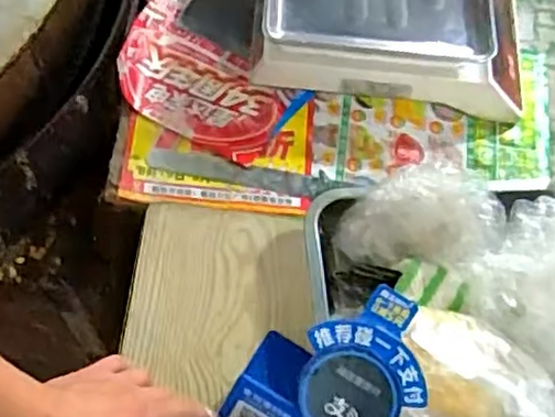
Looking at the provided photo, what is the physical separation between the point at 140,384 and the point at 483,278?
329 millimetres

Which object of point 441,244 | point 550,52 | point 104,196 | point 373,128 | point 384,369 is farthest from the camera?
point 550,52

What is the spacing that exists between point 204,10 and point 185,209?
0.898 ft

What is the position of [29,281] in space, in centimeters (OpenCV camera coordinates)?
(-29.5, 8.6, 81.2)

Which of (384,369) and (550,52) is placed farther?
(550,52)

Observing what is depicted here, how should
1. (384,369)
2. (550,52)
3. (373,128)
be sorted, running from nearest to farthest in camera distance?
(384,369)
(373,128)
(550,52)

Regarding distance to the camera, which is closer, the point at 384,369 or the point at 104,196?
the point at 384,369

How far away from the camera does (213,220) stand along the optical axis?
0.742 m

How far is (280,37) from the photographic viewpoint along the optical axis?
74.3cm

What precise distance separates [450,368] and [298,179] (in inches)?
11.31

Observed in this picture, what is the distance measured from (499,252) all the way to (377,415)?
220 mm

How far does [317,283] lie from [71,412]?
0.295 meters

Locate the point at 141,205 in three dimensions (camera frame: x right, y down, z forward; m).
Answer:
(-0.148, -0.003, 0.751)

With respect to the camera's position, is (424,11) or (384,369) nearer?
(384,369)

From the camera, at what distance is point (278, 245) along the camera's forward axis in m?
0.729

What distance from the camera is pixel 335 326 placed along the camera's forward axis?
553 mm

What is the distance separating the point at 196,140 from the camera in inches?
31.15

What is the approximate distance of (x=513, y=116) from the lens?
83.5 cm

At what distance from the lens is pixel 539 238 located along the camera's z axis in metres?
0.683

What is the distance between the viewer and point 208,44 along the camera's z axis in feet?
2.777

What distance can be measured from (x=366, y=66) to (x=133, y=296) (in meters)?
0.350

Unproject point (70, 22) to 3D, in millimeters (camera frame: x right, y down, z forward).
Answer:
(-220, -197, 731)

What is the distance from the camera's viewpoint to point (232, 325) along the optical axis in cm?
69.2
